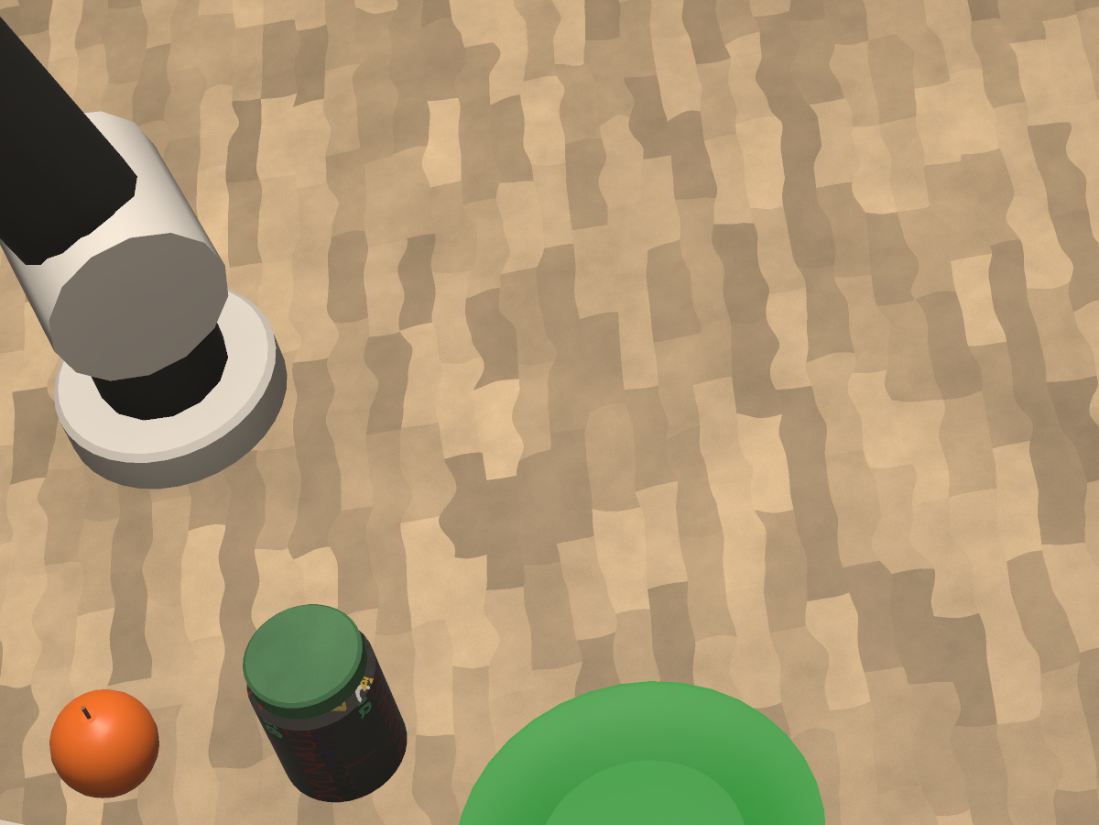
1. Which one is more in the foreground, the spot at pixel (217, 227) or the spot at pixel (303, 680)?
the spot at pixel (303, 680)
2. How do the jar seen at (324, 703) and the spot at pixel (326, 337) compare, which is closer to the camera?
the jar seen at (324, 703)
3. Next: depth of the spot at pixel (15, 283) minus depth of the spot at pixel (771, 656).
0.29 m
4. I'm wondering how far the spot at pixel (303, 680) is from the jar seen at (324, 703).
0.02 m
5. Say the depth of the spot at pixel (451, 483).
1.66 m
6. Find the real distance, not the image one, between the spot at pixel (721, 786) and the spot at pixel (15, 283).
0.64 m
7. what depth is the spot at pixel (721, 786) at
1.49 m
